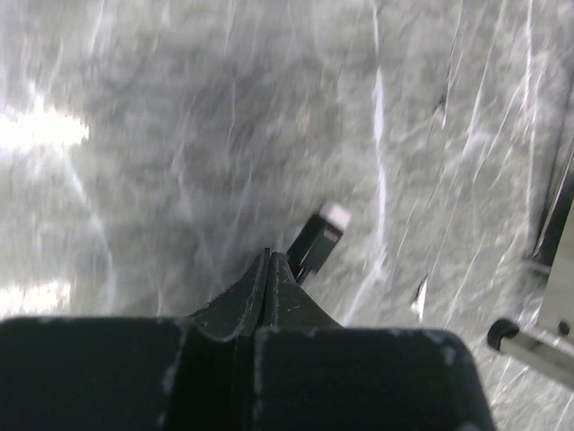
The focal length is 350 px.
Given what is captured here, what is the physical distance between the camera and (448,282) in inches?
7.97

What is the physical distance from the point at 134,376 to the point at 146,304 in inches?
4.61

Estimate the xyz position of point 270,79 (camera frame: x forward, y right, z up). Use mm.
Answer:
(137, -6, 54)

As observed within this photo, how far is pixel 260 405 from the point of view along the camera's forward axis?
0.029 m

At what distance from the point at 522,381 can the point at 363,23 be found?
0.892 feet

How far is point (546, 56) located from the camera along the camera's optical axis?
19.1 centimetres

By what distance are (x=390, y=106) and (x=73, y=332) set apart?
157 mm

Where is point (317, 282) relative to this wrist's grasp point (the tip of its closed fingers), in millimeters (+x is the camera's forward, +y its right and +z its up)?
(18, 21, -13)

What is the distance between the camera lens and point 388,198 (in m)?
0.172

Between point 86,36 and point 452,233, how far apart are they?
189 millimetres

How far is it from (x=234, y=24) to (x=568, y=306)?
228mm

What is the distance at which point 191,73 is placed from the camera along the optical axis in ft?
0.412

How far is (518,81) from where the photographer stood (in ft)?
0.616

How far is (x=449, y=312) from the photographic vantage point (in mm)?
208

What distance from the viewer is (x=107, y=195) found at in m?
0.124

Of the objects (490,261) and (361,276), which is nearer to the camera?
(361,276)

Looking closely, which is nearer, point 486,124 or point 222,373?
point 222,373

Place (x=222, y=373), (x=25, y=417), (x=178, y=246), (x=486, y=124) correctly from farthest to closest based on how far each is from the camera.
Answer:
(x=486, y=124) > (x=178, y=246) > (x=222, y=373) > (x=25, y=417)

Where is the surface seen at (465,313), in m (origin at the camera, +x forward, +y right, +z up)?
(0.214, 0.110, -0.059)

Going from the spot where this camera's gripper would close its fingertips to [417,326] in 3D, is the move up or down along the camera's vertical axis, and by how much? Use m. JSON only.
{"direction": "down", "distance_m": 0.045}

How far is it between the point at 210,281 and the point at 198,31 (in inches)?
3.74

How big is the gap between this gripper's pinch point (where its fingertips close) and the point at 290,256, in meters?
0.010

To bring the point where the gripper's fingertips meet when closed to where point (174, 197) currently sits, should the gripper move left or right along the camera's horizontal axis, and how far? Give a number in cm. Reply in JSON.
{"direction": "left", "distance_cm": 3.6}

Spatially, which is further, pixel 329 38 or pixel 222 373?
pixel 329 38

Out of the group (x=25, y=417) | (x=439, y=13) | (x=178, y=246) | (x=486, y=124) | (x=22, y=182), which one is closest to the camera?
(x=25, y=417)

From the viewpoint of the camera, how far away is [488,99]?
0.598ft

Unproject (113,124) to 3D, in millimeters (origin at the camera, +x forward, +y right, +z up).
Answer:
(120, -59, 32)
